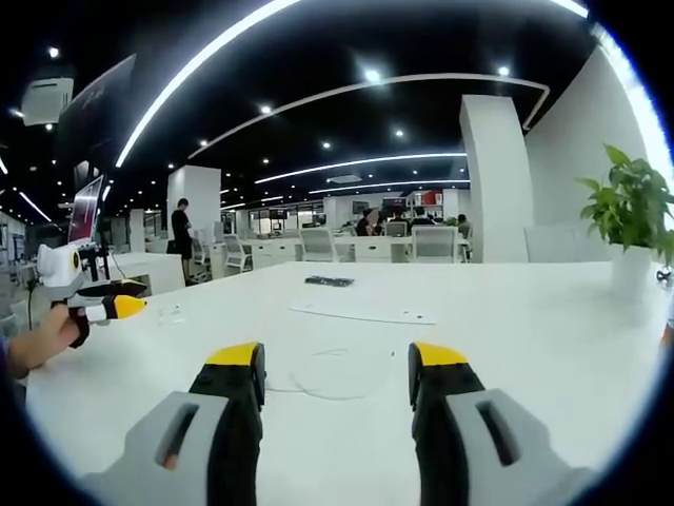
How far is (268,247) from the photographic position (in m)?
2.878

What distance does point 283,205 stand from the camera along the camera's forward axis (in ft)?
16.034

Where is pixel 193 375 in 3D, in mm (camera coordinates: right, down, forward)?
(-176, 155, 200)

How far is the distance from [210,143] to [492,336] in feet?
15.392

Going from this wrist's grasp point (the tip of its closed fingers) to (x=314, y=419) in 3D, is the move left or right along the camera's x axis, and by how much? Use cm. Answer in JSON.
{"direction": "left", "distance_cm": 3.1}

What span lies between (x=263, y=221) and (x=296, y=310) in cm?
483.5

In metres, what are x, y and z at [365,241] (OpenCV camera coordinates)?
(0.351, -0.097, 2.589)

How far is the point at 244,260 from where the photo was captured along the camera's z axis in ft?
10.189

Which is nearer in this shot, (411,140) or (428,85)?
(428,85)

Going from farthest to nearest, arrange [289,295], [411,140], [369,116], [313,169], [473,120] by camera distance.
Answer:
[313,169] → [411,140] → [369,116] → [473,120] → [289,295]

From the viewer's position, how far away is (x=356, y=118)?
3276 mm

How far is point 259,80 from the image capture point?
7.025 ft

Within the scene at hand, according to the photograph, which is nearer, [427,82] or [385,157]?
[427,82]

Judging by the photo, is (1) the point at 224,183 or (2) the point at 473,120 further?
(1) the point at 224,183

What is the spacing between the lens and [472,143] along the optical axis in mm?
2021

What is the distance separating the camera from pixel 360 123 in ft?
11.277

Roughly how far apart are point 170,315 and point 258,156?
16.146 ft

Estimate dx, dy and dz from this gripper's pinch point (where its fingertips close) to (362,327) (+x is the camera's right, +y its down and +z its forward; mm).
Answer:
(34, 75, 231)

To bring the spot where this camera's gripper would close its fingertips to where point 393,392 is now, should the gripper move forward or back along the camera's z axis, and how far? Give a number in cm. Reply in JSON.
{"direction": "forward", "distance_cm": 6.0}

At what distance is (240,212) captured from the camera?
16.612 ft

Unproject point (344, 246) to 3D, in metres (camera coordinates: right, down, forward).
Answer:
(0.103, -0.047, 2.580)

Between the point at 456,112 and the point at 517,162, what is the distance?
163.3cm

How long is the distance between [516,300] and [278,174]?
16.532 ft

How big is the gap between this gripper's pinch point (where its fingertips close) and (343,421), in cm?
10.0

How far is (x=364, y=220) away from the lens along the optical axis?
14.551 ft

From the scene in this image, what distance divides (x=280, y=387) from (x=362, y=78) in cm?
313.9

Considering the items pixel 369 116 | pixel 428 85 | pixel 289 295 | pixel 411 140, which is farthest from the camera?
pixel 411 140
